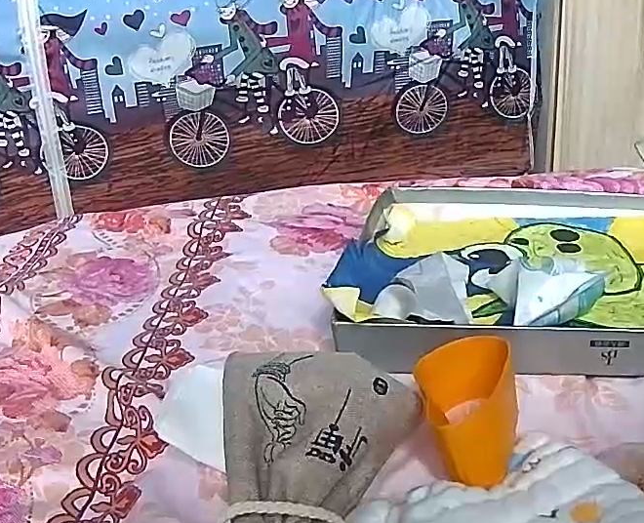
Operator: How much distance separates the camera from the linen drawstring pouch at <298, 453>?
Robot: Looks like 32.2cm.
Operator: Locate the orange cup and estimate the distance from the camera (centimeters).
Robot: <472, 406>, 36.6cm
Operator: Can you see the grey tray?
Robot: Yes.
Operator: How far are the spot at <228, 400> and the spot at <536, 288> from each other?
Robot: About 22.6cm.
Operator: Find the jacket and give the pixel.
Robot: I can't tell, because I don't see any jacket.
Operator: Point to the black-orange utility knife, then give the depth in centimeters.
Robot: I can't see the black-orange utility knife here.
